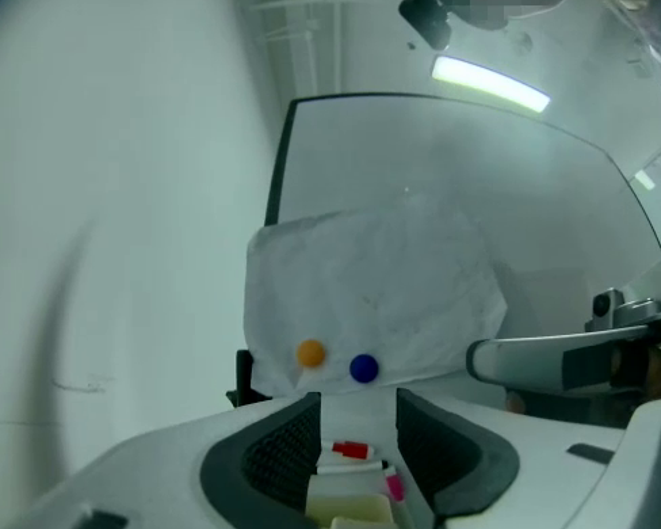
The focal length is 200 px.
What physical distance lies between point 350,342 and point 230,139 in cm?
124.8

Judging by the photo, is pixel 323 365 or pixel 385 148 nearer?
pixel 323 365

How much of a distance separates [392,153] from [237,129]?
1163mm

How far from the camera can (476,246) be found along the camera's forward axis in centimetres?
20.1

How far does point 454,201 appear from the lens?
26.5cm

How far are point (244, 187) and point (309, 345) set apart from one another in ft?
4.09

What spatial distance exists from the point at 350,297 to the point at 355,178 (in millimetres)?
188

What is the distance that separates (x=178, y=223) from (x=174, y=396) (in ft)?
1.84

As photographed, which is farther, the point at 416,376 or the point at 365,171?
the point at 365,171

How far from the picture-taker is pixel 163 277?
55.0cm

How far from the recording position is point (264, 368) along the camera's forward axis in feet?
0.65

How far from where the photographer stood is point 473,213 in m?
0.25

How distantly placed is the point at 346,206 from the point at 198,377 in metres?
0.76

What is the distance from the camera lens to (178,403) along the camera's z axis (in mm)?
470

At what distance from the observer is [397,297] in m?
0.21

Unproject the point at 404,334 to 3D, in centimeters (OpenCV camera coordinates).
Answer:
(7.6, 7.1, 19.4)

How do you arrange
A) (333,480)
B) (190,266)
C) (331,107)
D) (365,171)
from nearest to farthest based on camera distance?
1. (333,480)
2. (365,171)
3. (331,107)
4. (190,266)

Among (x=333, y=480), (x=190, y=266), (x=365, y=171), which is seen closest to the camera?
(x=333, y=480)

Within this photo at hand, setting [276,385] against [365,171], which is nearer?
[276,385]

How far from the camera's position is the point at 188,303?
651mm

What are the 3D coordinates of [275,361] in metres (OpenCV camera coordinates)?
(-0.060, 0.101, 0.199)

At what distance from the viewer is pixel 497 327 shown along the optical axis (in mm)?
166

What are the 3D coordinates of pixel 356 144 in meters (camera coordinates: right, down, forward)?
(0.043, -0.213, 0.341)
